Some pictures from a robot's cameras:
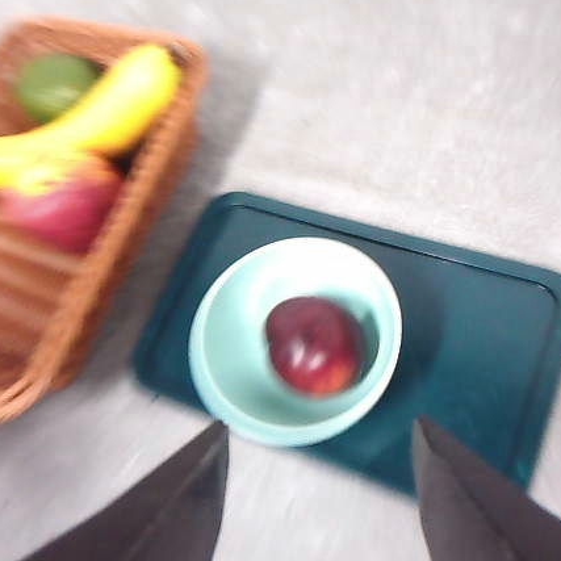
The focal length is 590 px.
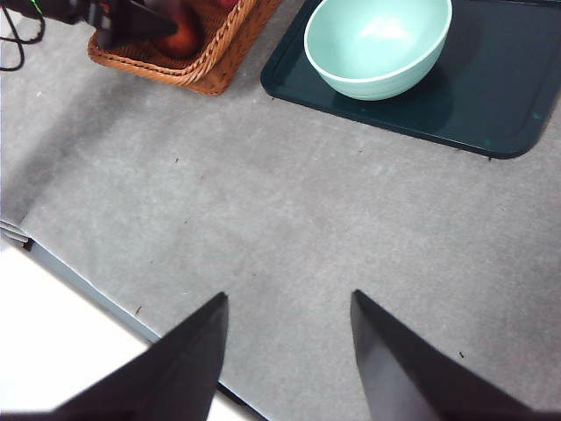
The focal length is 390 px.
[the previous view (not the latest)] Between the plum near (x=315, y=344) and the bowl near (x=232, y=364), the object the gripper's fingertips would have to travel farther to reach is the bowl.
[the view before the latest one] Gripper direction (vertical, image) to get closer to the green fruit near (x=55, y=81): up.
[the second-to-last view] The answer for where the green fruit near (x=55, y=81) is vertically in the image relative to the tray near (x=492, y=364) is up.
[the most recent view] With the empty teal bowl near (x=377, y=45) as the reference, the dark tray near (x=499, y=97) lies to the right in the picture.
